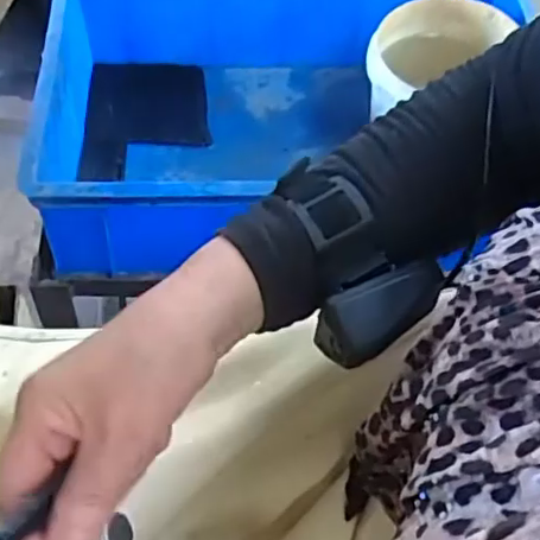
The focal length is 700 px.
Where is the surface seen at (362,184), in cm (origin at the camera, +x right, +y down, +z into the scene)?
(4.5, -4.2, 34.2)

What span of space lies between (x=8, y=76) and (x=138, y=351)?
143.3 cm

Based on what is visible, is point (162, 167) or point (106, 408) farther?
point (162, 167)

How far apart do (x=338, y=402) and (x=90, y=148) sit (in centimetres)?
53.0

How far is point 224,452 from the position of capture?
1.310 ft

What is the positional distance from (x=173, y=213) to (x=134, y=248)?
2.87 inches

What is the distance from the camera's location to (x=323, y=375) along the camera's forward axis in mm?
404

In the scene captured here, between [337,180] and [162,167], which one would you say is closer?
[337,180]

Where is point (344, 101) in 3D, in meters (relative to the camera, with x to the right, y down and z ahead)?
(0.091, -0.206, 0.848)

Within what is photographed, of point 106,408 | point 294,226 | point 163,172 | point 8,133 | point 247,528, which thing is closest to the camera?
point 106,408

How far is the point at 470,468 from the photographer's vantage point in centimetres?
22.3

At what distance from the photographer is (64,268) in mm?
672

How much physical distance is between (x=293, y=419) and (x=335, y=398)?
0.088ft

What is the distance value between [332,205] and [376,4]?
553 mm

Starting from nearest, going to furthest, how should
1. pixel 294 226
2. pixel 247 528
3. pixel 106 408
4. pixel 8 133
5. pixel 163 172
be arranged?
pixel 106 408, pixel 294 226, pixel 247 528, pixel 163 172, pixel 8 133

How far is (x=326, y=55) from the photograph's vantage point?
0.863m

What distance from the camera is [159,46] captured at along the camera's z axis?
0.839 metres

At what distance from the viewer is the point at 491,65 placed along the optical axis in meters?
0.356

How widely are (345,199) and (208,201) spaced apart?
0.269 m

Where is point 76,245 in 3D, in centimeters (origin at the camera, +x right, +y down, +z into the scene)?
(-17.9, -2.3, 64.2)

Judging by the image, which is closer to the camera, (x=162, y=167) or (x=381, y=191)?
(x=381, y=191)

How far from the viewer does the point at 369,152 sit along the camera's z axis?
0.354 m

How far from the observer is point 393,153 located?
350mm
